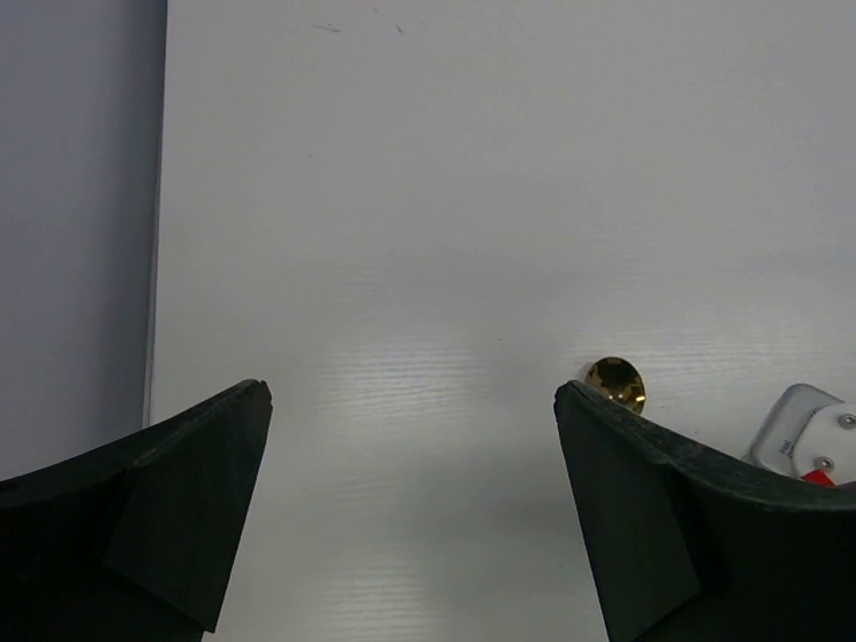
Could you tell me how far to the left or right the gold bowl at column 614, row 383 is from the fingers? Measure in centimeters. A rough figure will do. Return JSON. Positive means right.
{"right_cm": 12}
how far do the fingers have to go forward to get to the gold bowl
Measure in centimeters. A rough figure will do. Return JSON.
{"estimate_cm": 10}
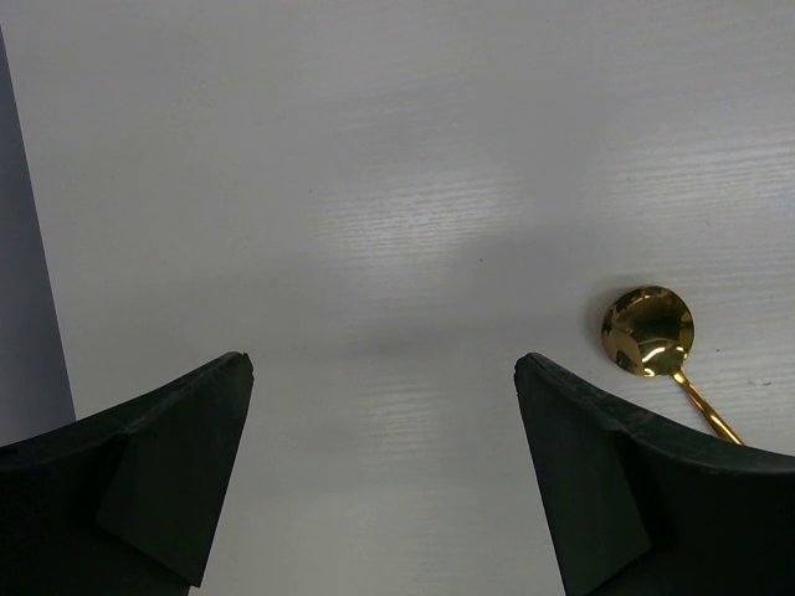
Could you tell me how far to the left or right the gold spoon at column 646, row 329 is from the fingers? Measure in centimeters. A rough figure will do. Return JSON. Use signs: + is right.
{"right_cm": 11}
how far do the fingers have to go forward to get to the gold spoon at column 646, row 329
Measure in centimeters. A rough figure will do. Return JSON.
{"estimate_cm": 4}
